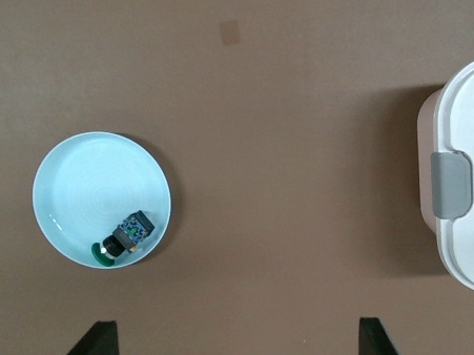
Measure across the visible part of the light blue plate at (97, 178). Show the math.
True size ≈ 18.7 cm
Opposite edges: (33, 200), (170, 200)
Apparent size = 170 - 33 = 137 px
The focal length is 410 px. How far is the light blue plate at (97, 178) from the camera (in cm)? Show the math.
Depth = focal length · true size / apparent size = 410 · 18.7 / 137 = 56.0 cm
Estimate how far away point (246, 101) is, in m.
0.533
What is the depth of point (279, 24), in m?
0.519
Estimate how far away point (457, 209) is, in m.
0.390
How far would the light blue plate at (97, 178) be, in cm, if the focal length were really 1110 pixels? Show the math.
Depth = focal length · true size / apparent size = 1110 · 18.7 / 137 = 151.5 cm
